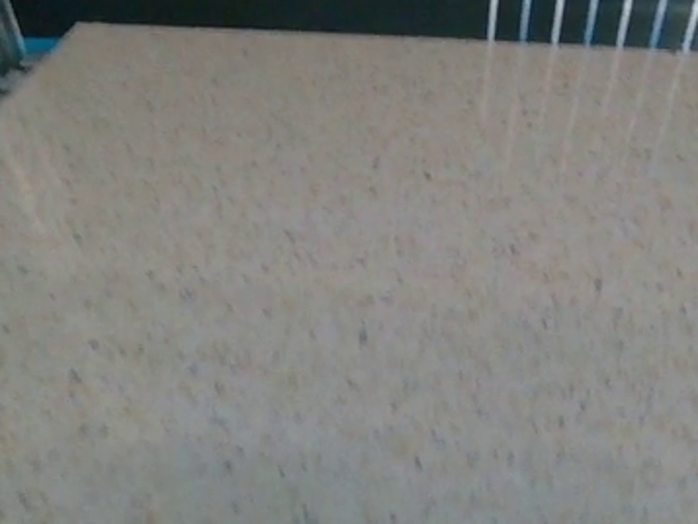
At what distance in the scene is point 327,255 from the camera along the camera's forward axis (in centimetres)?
31.4

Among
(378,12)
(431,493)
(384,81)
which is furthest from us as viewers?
(378,12)

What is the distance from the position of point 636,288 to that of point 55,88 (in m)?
0.324

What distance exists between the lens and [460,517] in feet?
0.726

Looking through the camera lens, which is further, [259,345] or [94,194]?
[94,194]

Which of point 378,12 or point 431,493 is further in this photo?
point 378,12

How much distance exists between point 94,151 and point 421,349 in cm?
20.4

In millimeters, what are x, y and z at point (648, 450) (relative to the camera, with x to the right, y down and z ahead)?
(95, 60, 236)

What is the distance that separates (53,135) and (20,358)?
0.155 meters

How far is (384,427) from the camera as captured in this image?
24.7 cm

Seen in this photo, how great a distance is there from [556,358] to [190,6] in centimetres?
33.2

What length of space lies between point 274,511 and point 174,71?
0.959ft

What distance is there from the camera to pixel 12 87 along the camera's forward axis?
46.9cm

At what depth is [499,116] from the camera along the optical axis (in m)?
0.391

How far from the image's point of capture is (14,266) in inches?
12.48

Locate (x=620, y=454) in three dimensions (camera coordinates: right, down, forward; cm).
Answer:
(8.6, 6.1, 23.6)

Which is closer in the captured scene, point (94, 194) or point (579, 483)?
point (579, 483)

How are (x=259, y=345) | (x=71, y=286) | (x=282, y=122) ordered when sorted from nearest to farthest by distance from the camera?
(x=259, y=345)
(x=71, y=286)
(x=282, y=122)

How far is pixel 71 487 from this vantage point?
235 mm

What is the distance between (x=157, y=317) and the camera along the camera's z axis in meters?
0.291

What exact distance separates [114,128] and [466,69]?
0.630 feet

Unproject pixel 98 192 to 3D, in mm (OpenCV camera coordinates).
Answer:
(-115, -31, 354)

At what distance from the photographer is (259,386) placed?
26.3 centimetres
